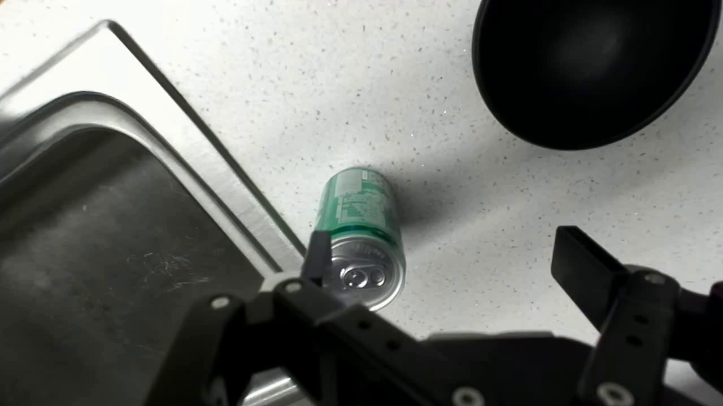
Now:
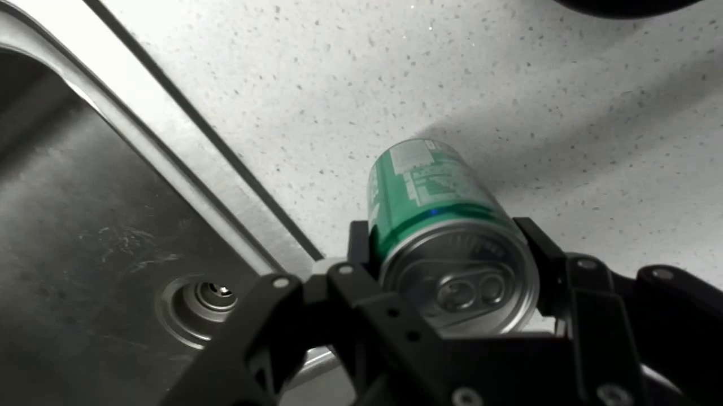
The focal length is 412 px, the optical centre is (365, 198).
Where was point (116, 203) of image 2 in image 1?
[161, 232]
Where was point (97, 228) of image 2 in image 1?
[142, 252]
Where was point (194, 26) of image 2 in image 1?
[254, 120]
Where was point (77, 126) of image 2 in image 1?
[136, 170]
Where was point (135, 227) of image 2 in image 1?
[175, 253]
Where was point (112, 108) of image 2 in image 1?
[184, 174]
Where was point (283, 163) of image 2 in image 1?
[313, 219]
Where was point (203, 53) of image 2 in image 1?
[259, 139]
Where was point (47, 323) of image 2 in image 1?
[90, 332]
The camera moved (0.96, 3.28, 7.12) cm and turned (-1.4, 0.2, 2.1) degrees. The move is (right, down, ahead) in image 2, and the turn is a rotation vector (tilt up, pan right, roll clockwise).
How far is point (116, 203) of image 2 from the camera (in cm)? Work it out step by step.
Same point in image 1: (161, 232)
Lens distortion: small
Without the rotation = (161, 232) rotated by (1.4, -0.2, -2.1) degrees = (161, 229)
Disparity in x = 161 - 116 = 45 px
Pixels from centre = 161 - 365 = -204 px
Depth = (focal length · move right - pixels from centre · move ahead) / disparity = (412 · 0.96 - (-204) · 7.12) / 45 = (395.52 - (-1452.48)) / 45 = 1848 / 45 = 41.1 cm
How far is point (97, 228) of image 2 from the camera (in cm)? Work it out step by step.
Same point in image 1: (142, 252)
Lens distortion: small
Without the rotation = (142, 252) rotated by (1.4, -0.2, -2.1) degrees = (143, 250)
Disparity in x = 143 - 97 = 46 px
Pixels from centre = 143 - 365 = -222 px
Depth = (focal length · move right - pixels from centre · move ahead) / disparity = (412 · 0.96 - (-222) · 7.12) / 46 = (395.52 - (-1580.64)) / 46 = 1976.16 / 46 = 43.0 cm
